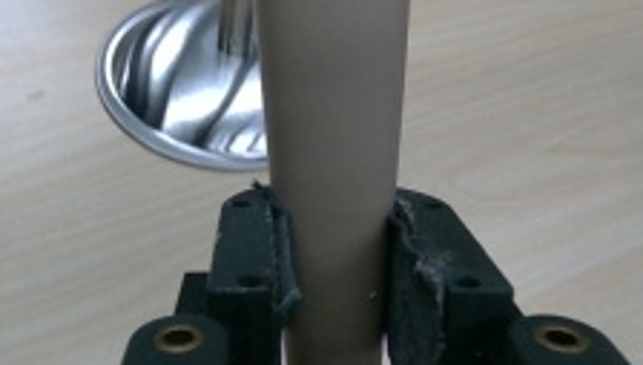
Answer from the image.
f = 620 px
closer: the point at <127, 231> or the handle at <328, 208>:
The handle at <328, 208>.
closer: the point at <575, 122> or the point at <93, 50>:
The point at <93, 50>.
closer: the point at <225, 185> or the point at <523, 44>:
The point at <225, 185>.
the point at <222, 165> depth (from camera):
32.0 cm.
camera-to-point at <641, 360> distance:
30.7 cm.
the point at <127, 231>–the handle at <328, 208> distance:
21.6 cm.
